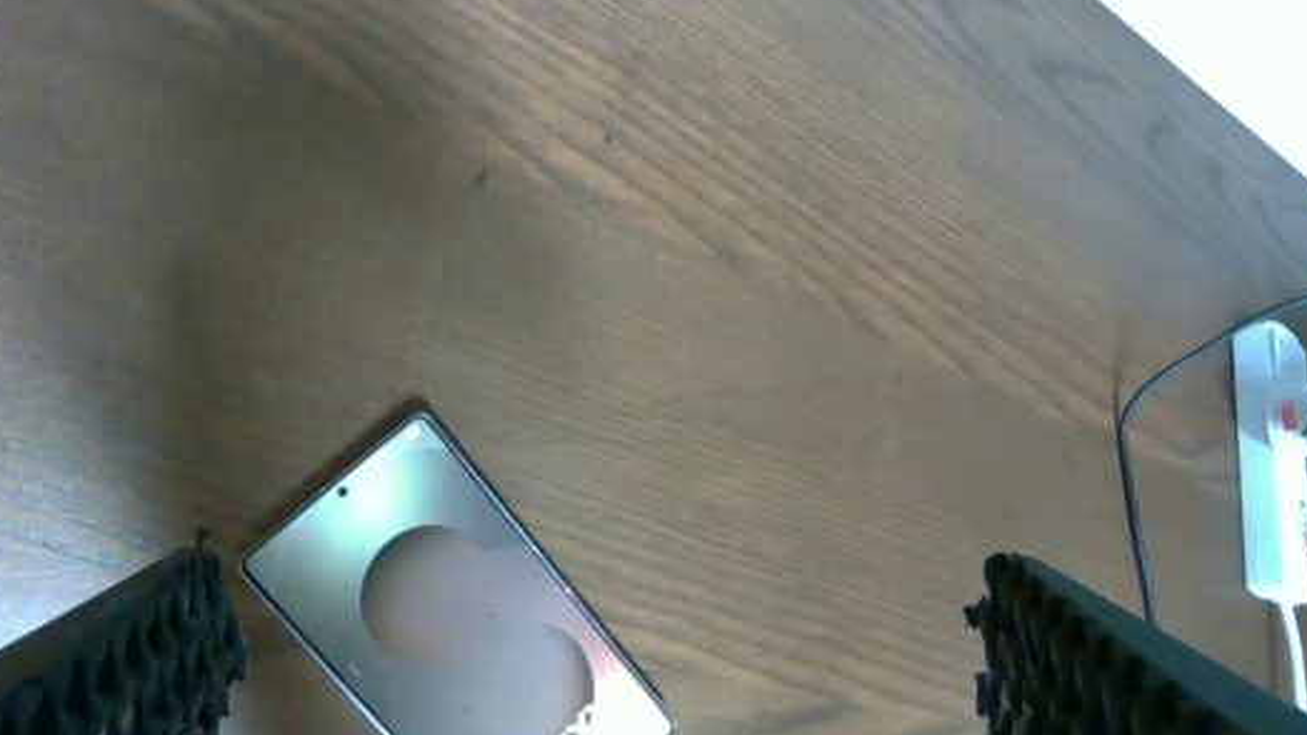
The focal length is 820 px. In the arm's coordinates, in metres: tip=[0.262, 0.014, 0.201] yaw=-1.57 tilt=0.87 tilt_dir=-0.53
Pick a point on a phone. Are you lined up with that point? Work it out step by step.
Phone: at (413, 586)
Spot straight below the gripper: (298, 548)
Offset right in the picture ≈ 0.040 m
Offset up in the picture ≈ -0.013 m
Picture right, in the arm's axes = (cos(yaw), sin(yaw)) = (cos(-1.57), sin(-1.57)) = (0.001, -1.000)
Picture up, in the arm's axes = (-sin(yaw), cos(yaw)) = (1.000, 0.001)
Move = offset right × picture right + offset up × picture up = 0.040 × (0.001, -1.000) + (-0.013) × (1.000, 0.001) = (-0.013, -0.040) m
Target = tip + move = (0.262, 0.014) + (-0.013, -0.040) = (0.249, -0.026) m
Length of the move = √((-0.013)² + (-0.040)²) = 0.042 m
Lined up (within 0.02 m)? 0.042 ≥ 0.02, so no
